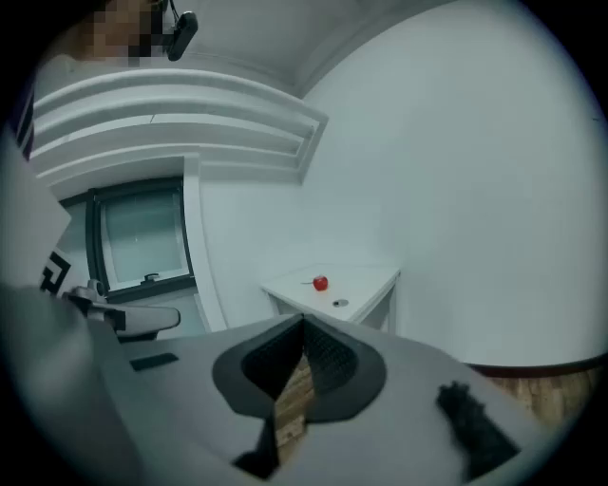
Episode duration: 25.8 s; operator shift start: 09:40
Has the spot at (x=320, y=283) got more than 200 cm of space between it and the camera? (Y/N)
N
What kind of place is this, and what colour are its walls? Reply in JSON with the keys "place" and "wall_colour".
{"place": "indoor room", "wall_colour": "white"}
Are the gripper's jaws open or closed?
The gripper's jaws are partly open, with their tips close together.
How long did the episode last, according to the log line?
The episode lasted 25.8 s.
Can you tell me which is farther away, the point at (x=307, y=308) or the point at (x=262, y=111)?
the point at (x=262, y=111)
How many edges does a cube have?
A cube has 12 edges.
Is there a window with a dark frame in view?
Yes, there is a window with a dark frame on the left.
